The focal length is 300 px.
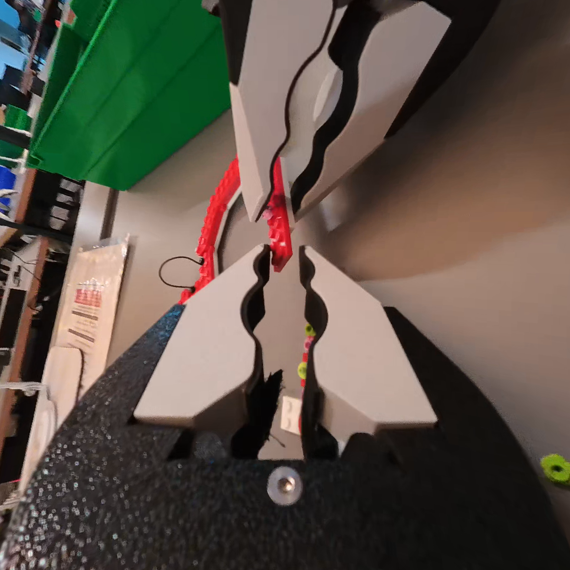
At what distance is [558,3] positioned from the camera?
0.114 meters

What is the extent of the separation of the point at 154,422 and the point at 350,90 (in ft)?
0.421

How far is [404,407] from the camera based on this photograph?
6.7 cm

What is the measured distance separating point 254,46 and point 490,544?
0.132 meters

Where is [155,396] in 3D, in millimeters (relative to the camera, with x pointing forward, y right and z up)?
(68, -29, -25)

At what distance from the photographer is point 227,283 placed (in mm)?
105

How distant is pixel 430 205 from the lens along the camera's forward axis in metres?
0.133

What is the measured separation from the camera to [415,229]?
0.444 feet

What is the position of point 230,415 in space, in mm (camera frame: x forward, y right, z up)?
(70, -13, -30)

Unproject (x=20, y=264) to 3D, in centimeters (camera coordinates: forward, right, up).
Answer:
(154.4, -138.3, 11.4)

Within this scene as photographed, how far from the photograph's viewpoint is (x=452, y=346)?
118 mm

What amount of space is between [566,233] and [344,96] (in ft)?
0.308

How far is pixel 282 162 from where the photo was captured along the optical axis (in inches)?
6.68

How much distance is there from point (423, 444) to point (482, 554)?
18mm

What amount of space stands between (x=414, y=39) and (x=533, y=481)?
0.418 ft

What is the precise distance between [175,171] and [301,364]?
0.831 feet

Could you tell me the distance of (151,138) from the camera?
0.961 ft

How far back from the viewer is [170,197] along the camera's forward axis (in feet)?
0.997
